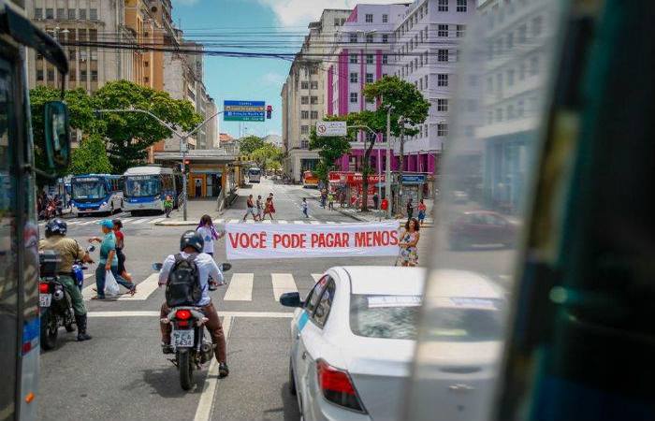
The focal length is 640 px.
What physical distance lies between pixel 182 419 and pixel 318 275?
34.0 ft

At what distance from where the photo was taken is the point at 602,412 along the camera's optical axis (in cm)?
103

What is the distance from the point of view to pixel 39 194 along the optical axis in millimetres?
42781

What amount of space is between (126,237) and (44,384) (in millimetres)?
22104

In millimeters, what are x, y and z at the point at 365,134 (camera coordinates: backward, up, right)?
(-59594, 7127, 3541)

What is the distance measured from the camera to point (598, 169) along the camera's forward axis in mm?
1029

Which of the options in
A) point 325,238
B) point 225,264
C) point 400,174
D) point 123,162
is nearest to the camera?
point 225,264

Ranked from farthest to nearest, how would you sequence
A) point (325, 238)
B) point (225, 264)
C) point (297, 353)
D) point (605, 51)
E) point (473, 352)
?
point (325, 238)
point (225, 264)
point (297, 353)
point (473, 352)
point (605, 51)

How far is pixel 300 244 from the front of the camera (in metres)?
17.1

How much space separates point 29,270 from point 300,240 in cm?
1324

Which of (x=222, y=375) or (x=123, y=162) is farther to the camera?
(x=123, y=162)

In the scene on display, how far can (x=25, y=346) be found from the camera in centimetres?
372

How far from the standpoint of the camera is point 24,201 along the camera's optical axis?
3869mm

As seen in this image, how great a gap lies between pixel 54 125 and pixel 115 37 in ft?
234

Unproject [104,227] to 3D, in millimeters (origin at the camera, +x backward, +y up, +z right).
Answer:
(-11195, -304, -3918)

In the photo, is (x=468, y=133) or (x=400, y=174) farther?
(x=400, y=174)

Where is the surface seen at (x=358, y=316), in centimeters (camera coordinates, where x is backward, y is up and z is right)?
(-472, -79, 23)

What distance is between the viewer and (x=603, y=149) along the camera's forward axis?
3.36ft

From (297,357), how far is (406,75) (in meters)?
70.0

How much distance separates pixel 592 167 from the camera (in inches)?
40.7

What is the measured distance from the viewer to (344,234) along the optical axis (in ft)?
56.9

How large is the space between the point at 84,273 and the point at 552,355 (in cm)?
1644

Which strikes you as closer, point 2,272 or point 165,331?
point 2,272
